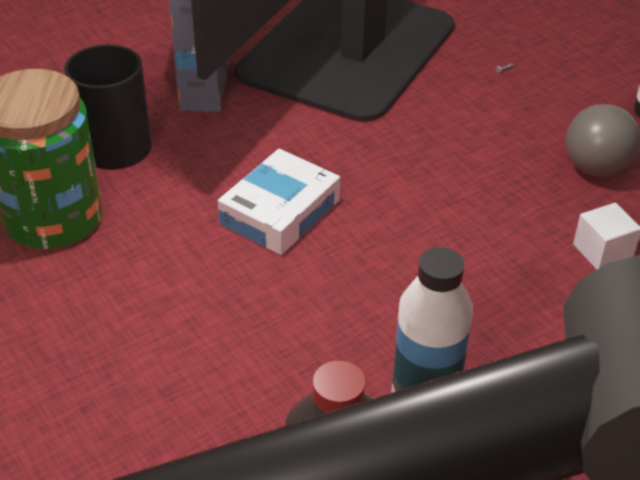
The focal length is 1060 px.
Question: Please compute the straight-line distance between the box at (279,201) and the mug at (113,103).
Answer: 0.173 m.

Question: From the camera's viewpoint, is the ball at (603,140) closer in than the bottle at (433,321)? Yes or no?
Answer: No.

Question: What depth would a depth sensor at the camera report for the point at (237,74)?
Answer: 1.089 m.

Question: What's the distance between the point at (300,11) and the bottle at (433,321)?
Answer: 0.564 m.

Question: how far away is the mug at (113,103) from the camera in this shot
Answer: 0.939 m.

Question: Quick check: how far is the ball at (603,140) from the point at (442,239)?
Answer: 0.170 m.

